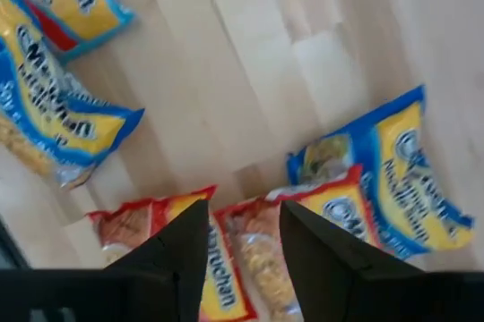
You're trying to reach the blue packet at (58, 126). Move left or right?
left

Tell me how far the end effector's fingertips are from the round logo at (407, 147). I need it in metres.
0.159 metres

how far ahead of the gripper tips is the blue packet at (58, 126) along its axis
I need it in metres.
0.103 metres

